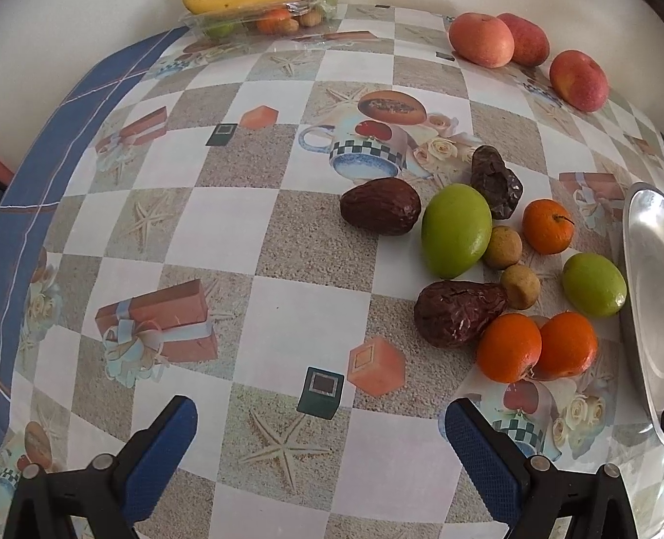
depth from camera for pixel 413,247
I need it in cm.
Roughly 17.4 centimetres.
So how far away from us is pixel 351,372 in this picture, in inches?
Somewhere near 5.9 inches.
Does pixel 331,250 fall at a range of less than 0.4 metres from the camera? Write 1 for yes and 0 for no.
1
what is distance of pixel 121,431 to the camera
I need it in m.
About 0.140 metres.
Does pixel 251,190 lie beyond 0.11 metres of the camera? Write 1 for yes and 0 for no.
1
